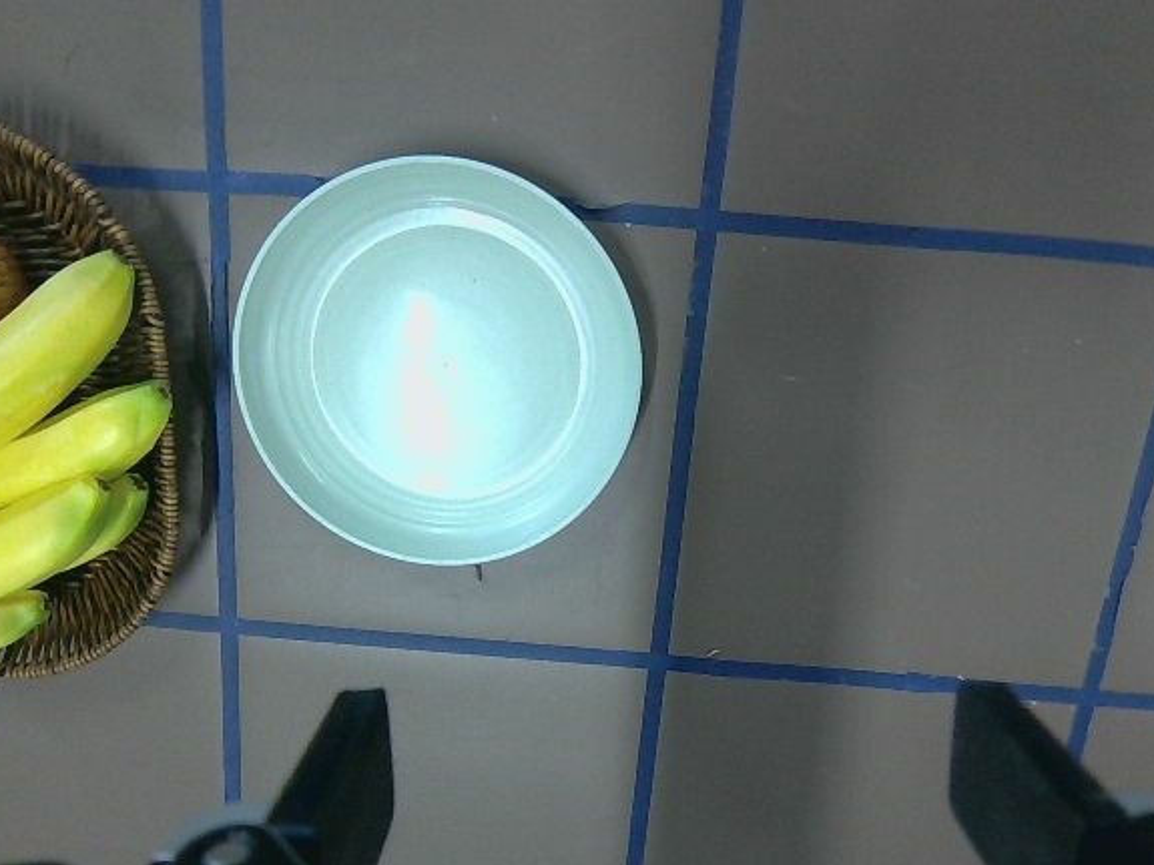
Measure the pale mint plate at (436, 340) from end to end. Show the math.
True size ≈ 19.5 cm
Edge pixels: (233, 360), (641, 360)
Apparent size = 641 − 233 = 408 px
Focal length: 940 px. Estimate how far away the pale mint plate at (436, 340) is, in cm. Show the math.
Distance = focal length × true size / apparent size = 940 × 19.5 / 408 = 44.9 cm
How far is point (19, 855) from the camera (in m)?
0.56
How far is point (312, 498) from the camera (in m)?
0.47
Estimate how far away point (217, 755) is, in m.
0.54
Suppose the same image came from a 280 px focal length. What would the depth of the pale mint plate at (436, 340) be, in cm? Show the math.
Distance = focal length × true size / apparent size = 280 × 19.5 / 408 = 13.4 cm
